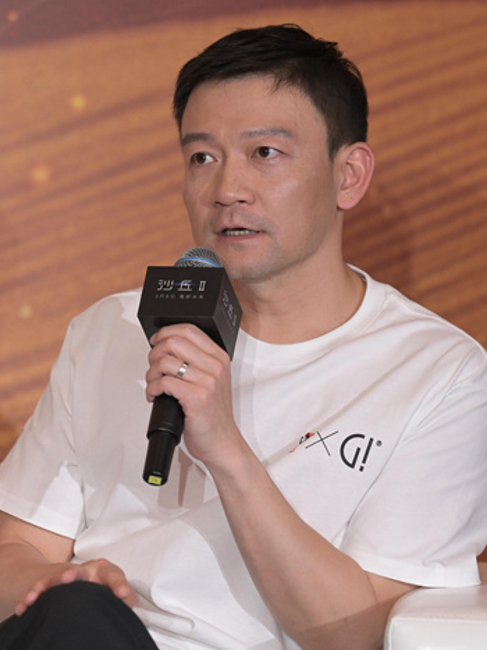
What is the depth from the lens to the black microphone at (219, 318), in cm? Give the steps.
Edges: (157, 266), (163, 485)
Actual size across the view ~ 20.2 cm
Size in the image = sqrt((163 - 157)**2 + (485 - 266)**2) = 219 px
Focal length ~ 5000 px
Depth = focal length * actual size / size in the image = 5000 * 20.2 / 219 = 461.2 cm
